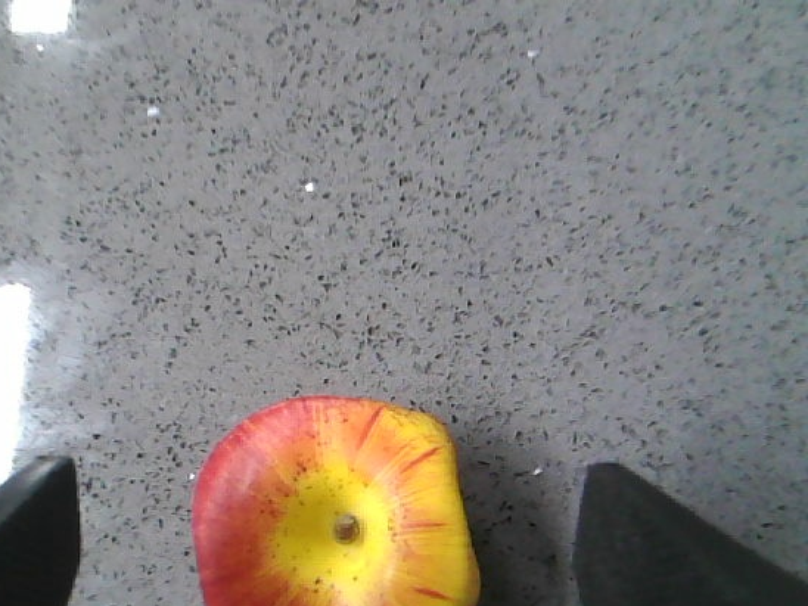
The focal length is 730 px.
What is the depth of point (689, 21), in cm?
25.7
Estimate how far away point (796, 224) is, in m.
0.236
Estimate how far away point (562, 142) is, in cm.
24.7
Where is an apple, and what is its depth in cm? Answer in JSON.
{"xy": [333, 553], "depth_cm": 15.7}
